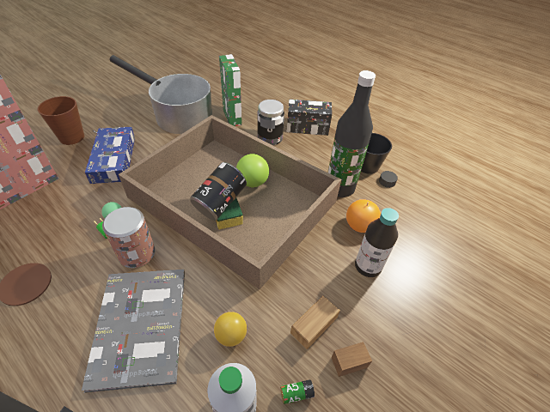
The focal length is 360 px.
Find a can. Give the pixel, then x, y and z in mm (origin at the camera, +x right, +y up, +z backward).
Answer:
(218, 190), at (-116, 31, -743)

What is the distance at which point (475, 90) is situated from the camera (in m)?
1.256

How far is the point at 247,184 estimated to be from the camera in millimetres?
860

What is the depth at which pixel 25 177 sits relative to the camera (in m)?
0.823

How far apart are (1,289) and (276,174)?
62.4 centimetres

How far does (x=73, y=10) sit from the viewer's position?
62.59 inches

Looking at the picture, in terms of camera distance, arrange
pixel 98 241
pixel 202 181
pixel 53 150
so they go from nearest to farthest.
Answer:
pixel 98 241 < pixel 202 181 < pixel 53 150

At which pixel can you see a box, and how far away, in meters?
[110,154], 0.900 meters

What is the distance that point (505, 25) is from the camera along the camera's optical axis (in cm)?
166.5

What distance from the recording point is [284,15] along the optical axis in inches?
64.88

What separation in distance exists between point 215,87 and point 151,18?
645 millimetres

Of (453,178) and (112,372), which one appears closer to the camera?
(112,372)

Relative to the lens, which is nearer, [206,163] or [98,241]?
[98,241]

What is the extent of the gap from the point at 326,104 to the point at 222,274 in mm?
581

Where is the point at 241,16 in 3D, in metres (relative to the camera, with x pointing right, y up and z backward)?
(-0.148, 0.850, -1.616)

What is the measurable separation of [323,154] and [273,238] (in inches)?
12.69

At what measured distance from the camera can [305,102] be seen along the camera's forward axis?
3.379 ft

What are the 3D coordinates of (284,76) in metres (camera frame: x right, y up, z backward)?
(0.035, 0.456, -1.270)

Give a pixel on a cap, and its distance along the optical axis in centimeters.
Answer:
[388, 178], 90.7 centimeters

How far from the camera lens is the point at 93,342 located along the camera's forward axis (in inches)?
24.19
